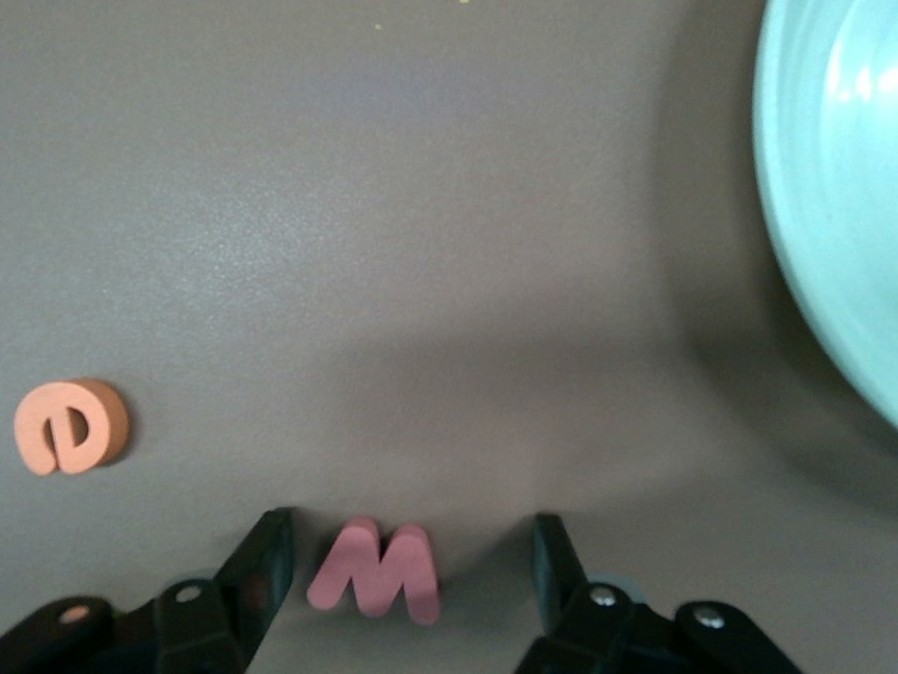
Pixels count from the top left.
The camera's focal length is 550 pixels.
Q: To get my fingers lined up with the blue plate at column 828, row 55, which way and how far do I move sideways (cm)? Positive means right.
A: 10.1
